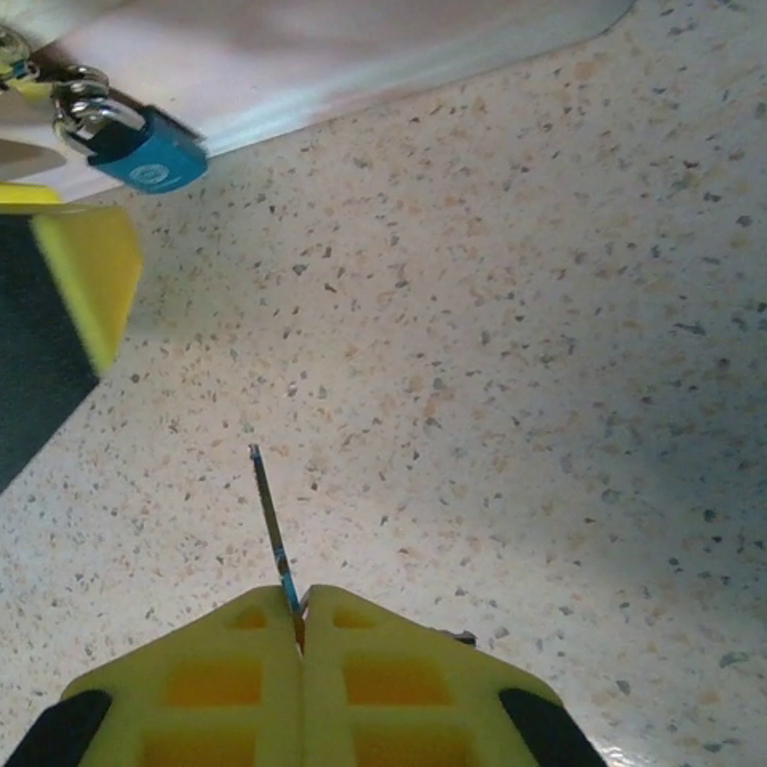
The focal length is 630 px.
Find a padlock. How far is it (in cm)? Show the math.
Pixel: (157, 155)
Endpoints: (114, 176), (149, 106)
Apparent span = sqrt((149 - 114)^2 + (176 - 106)^2) = 78 px
True span: about 2.0 cm
Distance from the camera = focal length * true span / apparent span = 630 * 2.0 / 78 = 16.2 cm
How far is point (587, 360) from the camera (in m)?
0.137
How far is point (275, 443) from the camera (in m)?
0.180
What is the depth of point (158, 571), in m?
0.202
